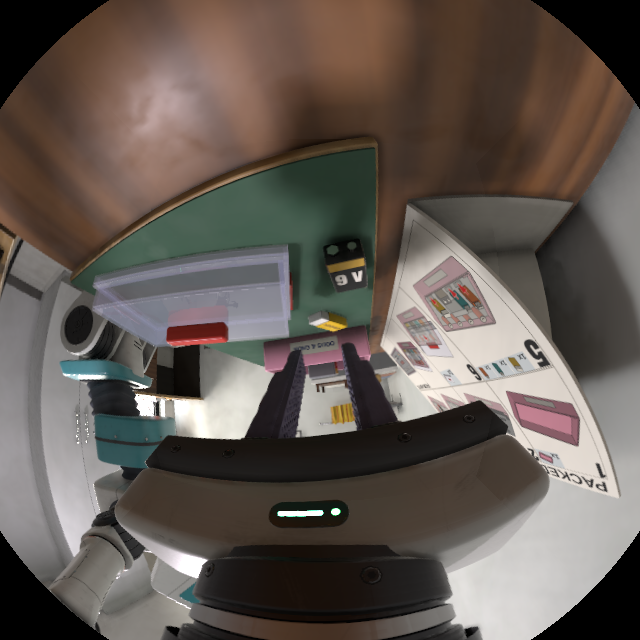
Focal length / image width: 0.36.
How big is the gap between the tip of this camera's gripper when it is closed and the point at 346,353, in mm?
35

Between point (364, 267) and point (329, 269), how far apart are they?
25 millimetres

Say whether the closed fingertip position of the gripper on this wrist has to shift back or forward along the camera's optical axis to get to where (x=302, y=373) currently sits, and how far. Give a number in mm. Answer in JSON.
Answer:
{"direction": "back", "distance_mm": 20}

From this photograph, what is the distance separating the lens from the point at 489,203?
0.410ft

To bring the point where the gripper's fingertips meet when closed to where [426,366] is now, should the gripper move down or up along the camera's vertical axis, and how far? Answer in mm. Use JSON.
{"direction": "down", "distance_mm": 35}

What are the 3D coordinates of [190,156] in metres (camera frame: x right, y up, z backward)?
(-0.064, 0.081, -0.081)

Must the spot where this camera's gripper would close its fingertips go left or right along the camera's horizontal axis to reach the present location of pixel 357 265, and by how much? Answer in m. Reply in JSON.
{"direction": "right", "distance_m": 0.022}

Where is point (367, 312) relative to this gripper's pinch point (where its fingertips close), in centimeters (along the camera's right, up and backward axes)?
(5.7, 4.4, -8.2)

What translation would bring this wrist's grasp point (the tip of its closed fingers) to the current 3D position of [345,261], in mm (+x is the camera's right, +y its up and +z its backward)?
(13, 73, 60)

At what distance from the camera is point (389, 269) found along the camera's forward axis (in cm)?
21.5

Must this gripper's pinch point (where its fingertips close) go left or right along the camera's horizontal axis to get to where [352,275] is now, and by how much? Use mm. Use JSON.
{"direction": "right", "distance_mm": 20}

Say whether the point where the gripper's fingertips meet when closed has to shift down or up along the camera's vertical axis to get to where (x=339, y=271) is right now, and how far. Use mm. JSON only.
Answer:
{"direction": "up", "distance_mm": 68}

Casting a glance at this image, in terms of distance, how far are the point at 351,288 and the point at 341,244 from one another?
0.140 ft

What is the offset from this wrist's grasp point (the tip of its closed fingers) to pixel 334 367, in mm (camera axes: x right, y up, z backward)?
(20, -42, -163)

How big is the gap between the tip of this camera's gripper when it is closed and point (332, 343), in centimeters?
12.4

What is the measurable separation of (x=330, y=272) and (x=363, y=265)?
23mm

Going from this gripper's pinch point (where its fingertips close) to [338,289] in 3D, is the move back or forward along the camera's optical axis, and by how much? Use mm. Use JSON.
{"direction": "back", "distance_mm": 25}

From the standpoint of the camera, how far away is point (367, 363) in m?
0.150

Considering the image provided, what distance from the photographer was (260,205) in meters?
0.111

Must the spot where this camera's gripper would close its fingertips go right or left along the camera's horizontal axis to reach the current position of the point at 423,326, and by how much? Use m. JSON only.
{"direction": "right", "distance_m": 0.111}
